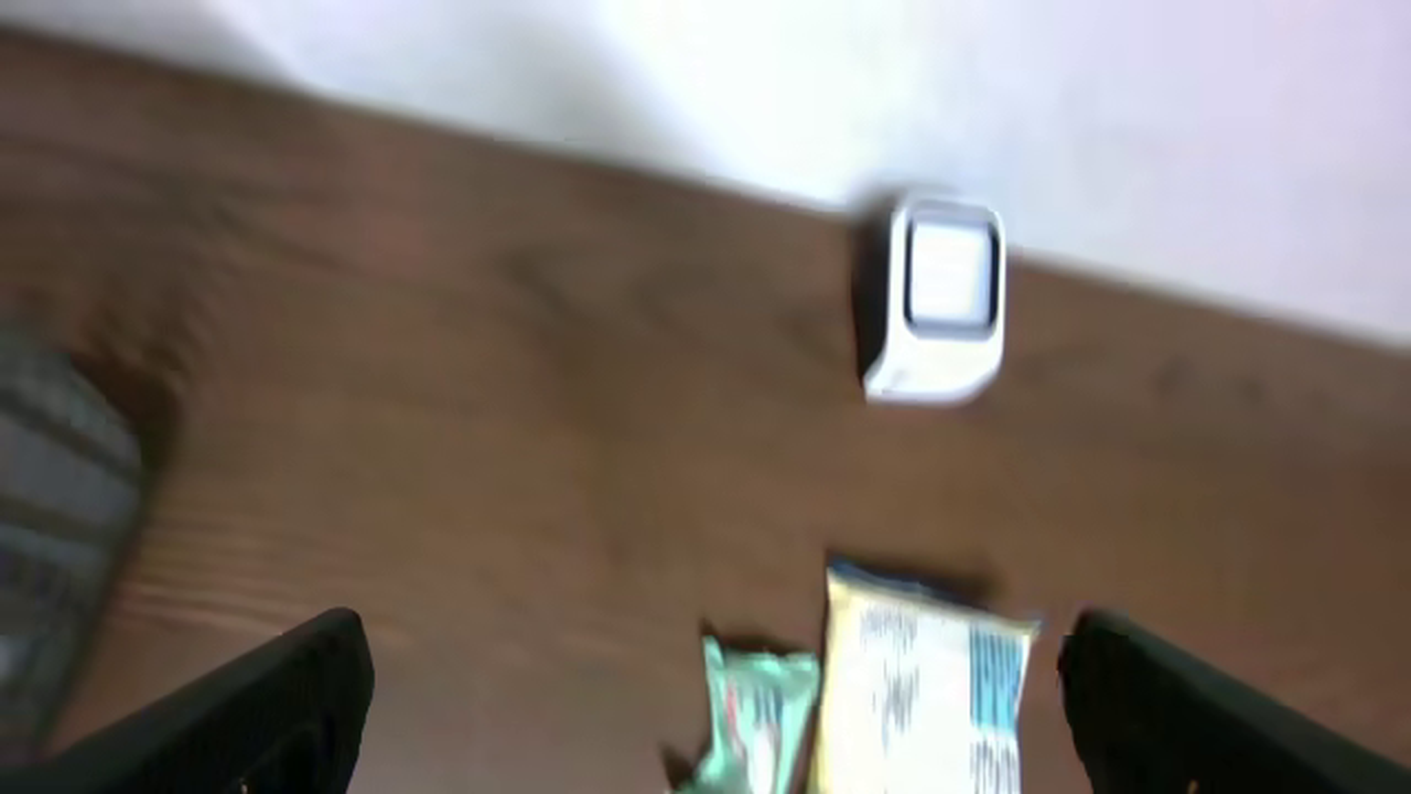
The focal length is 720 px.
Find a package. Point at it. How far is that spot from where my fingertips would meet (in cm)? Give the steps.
Where the fingertips would meet: pixel (702, 651), depth ~ 9.5 cm
Package: pixel (929, 658), depth ~ 41.2 cm
Forward = object depth - fingertip depth = 41.2 - 9.5 = 31.7 cm
Right of the fingertips ~ 12.7 cm
Down from the fingertips ~ 11.7 cm
Total distance = sqrt(forward**2 + right**2 + down**2) = sqrt(31.7**2 + 12.7**2 + 11.7**2) = 36.1 cm
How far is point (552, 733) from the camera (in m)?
0.402
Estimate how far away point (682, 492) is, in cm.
46.5
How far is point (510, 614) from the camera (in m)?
0.417
